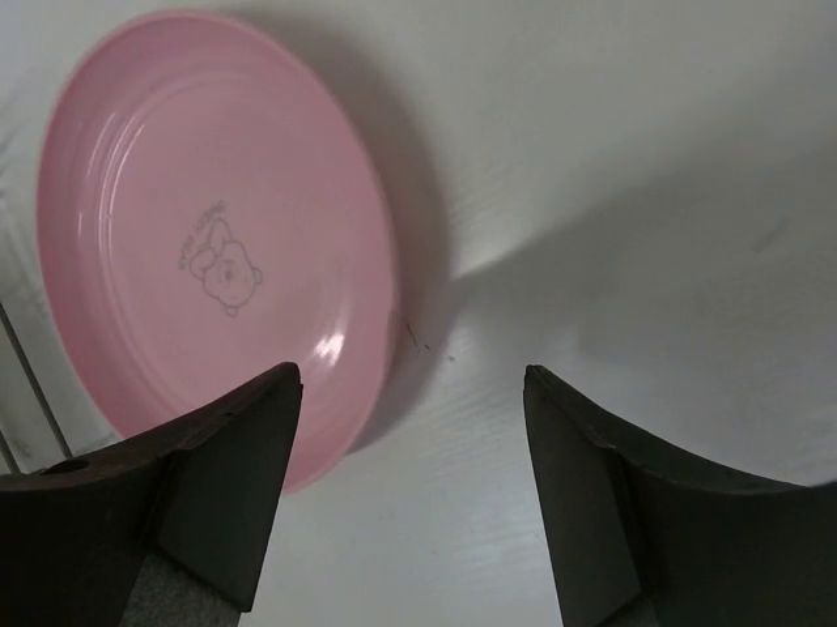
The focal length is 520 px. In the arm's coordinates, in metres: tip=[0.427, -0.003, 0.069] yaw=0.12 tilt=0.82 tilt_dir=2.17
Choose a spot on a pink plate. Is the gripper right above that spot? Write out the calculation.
Pink plate: at (216, 238)
Going straight down, the gripper lands at: (472, 341)
Gap right in the image: about -0.120 m
Gap up in the image: about 0.037 m
Image right, in the arm's axes = (cos(yaw), sin(yaw)) = (cos(0.12), sin(0.12)) = (0.993, 0.120)
Image up, in the arm's axes = (-sin(yaw), cos(yaw)) = (-0.120, 0.993)
Move = gap right * image right + gap up * image up = -0.120 * (0.993, 0.120) + 0.037 * (-0.120, 0.993) = (-0.124, 0.022) m
Target = tip + move = (0.427, -0.003) + (-0.124, 0.022) = (0.303, 0.019) m
Distance to move = sqrt((-0.124)^2 + 0.022^2) = 0.126 m
Lined up (within 0.02 m)? 0.126 >= 0.02, so no
